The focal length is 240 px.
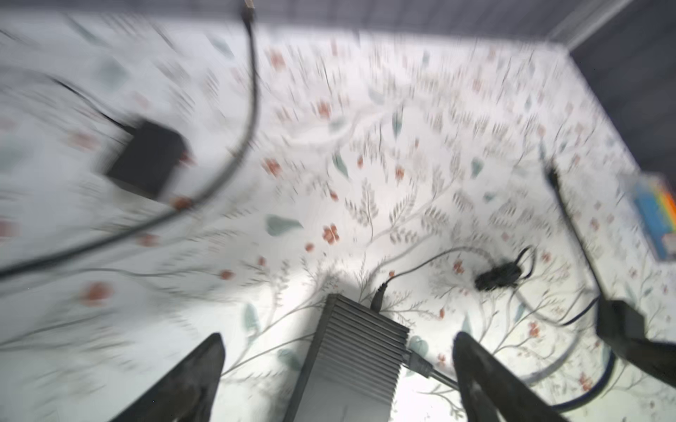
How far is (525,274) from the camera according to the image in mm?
278

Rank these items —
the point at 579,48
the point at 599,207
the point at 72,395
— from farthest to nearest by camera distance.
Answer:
1. the point at 579,48
2. the point at 599,207
3. the point at 72,395

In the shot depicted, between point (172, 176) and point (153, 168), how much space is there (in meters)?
0.02

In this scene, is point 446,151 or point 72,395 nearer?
point 72,395

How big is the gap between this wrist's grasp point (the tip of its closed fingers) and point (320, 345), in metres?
0.09

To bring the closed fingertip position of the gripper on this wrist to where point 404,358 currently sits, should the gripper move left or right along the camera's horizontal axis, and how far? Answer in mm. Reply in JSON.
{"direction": "right", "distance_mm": 55}

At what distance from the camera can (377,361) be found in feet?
0.59

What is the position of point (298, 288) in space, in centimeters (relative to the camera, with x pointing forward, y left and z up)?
(20.1, 3.4, -6.2)

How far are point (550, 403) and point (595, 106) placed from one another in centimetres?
52.1

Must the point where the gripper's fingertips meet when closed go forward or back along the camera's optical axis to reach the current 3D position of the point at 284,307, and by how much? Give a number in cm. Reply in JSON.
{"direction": "forward", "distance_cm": 10.0}

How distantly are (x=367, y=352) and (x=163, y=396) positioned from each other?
14.4cm

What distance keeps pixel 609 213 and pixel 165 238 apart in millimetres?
579

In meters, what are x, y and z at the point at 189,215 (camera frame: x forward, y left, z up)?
(0.193, 0.121, -0.004)

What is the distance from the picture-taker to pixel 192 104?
22.3 cm

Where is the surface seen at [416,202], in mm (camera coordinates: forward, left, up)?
(265, -87, 9)

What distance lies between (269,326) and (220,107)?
0.19m

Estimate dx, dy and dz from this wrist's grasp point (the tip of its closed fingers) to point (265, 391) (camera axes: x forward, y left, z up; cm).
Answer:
(7.9, 5.2, -7.2)

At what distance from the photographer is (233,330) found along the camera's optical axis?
179mm

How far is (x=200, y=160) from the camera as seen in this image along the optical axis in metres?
0.21

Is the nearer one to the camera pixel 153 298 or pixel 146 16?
pixel 153 298

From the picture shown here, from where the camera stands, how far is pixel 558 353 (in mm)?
257

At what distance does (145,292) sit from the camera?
170mm

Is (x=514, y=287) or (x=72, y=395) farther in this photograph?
(x=514, y=287)

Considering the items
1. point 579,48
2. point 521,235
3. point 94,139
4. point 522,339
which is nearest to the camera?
point 94,139

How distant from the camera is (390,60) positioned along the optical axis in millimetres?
325

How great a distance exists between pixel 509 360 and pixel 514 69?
0.43 metres

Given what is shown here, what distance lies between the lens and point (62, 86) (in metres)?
0.20
